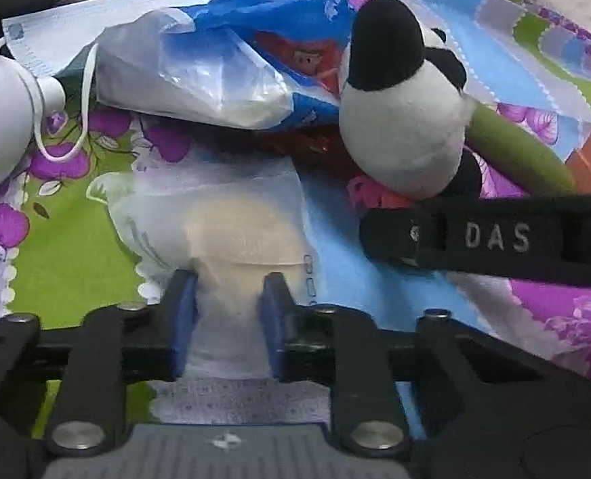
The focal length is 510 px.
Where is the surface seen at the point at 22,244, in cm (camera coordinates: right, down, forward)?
(-9.8, 0.4, 16.5)

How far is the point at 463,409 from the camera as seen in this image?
0.07 m

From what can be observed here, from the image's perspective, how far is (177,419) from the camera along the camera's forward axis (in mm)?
138

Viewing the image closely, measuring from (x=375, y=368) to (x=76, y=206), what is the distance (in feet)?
0.46

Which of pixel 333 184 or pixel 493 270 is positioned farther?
pixel 333 184

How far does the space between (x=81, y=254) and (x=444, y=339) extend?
12.9 centimetres

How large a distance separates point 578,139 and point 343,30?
257 mm

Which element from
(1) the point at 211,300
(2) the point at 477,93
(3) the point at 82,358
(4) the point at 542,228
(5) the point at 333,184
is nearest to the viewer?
(3) the point at 82,358

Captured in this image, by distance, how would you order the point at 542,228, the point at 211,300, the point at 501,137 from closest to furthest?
the point at 542,228 < the point at 211,300 < the point at 501,137

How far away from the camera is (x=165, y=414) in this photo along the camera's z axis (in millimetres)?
138

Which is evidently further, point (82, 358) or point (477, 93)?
point (477, 93)

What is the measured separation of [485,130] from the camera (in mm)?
298

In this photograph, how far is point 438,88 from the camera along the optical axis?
18.4 centimetres

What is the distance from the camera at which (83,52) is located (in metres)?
0.19

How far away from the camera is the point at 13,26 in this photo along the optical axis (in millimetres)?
202

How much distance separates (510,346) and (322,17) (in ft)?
0.63

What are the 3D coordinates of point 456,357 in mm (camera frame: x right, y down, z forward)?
(29, 22, 86)

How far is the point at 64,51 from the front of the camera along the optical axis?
0.21 m

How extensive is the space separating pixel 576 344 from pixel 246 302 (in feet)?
0.48

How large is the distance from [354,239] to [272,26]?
0.332ft

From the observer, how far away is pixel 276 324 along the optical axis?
11.5cm

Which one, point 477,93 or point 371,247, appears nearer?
point 371,247

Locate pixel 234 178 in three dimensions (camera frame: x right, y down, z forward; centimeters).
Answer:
(-2.5, -2.5, 20.7)
